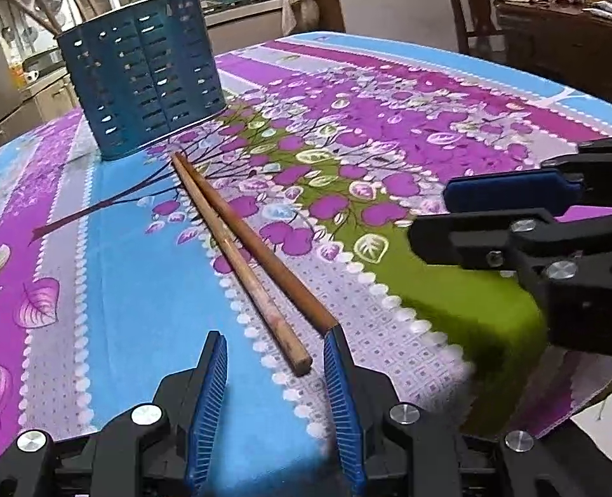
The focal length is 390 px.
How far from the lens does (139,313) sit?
0.577 feet

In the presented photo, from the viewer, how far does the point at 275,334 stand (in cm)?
15.1

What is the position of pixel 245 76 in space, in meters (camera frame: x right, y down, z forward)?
(-0.084, -0.246, 0.517)

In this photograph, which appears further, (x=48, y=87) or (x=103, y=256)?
(x=48, y=87)

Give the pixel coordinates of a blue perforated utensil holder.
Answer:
(144,84)

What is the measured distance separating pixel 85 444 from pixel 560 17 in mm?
1169

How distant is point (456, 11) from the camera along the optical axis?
5.363 feet

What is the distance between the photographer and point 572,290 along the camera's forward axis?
0.07 metres

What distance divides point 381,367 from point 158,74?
13.14 inches

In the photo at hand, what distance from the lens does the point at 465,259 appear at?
108mm

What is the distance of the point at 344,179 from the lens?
0.791 ft

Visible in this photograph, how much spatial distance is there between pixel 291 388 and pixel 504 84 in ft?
1.23

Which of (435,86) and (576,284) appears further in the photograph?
(435,86)

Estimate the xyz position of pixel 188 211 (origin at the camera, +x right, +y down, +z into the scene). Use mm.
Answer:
(-75, -24, 242)

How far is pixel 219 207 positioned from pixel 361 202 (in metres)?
0.09

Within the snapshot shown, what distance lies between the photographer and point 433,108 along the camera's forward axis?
0.31m

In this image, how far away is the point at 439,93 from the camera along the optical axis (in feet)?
1.13

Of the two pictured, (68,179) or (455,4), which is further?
(455,4)
